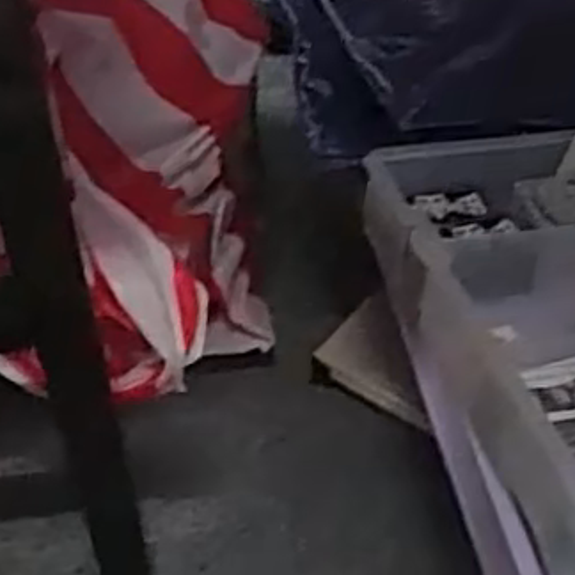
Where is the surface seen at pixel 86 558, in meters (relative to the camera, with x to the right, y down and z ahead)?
(-0.130, 0.175, 0.706)

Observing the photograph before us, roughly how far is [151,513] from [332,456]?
0.421ft

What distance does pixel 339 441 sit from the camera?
76.3cm

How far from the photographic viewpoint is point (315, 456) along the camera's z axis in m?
0.76

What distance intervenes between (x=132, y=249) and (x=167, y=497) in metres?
0.25

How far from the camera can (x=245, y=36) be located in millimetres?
746

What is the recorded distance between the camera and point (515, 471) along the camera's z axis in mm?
495

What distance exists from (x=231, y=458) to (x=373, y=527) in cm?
11.2

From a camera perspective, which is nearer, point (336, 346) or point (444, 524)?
point (444, 524)

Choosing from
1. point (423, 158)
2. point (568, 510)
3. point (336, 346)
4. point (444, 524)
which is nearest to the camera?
point (568, 510)

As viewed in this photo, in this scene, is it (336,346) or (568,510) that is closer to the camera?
(568,510)

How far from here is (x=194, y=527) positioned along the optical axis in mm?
725

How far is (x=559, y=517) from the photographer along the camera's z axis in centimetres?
47.6

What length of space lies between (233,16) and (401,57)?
0.397 feet

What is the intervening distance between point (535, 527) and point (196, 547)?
0.29 meters

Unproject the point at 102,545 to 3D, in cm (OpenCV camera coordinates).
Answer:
(-12.0, 16.7, 71.0)

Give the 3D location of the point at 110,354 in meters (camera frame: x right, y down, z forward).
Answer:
(-0.091, 0.034, 0.568)

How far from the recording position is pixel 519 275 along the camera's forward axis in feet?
1.99

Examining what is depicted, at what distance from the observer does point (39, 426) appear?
72.4 centimetres

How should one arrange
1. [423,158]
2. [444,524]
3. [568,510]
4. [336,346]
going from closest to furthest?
[568,510]
[423,158]
[444,524]
[336,346]

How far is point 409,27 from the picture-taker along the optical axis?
2.371 ft

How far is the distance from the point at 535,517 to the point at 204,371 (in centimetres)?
36.6

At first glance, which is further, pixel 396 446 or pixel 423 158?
pixel 396 446
